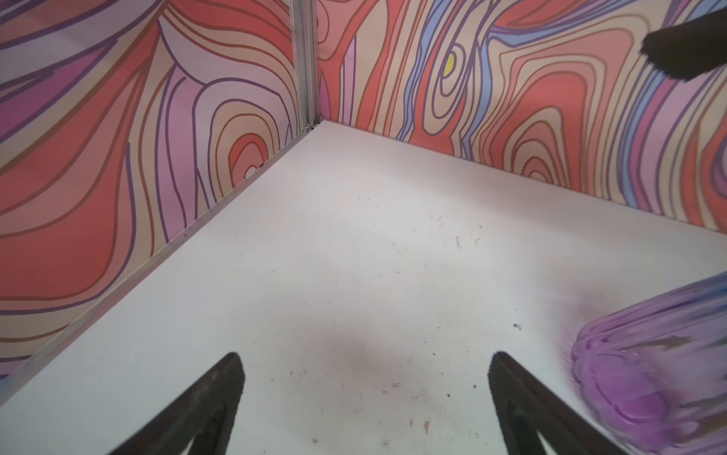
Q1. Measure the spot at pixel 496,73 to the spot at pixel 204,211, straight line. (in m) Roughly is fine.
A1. 0.52

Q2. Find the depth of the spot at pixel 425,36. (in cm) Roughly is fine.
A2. 43

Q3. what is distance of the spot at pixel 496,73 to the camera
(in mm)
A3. 424

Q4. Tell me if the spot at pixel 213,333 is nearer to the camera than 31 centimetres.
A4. yep

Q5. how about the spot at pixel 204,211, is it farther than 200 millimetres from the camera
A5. yep

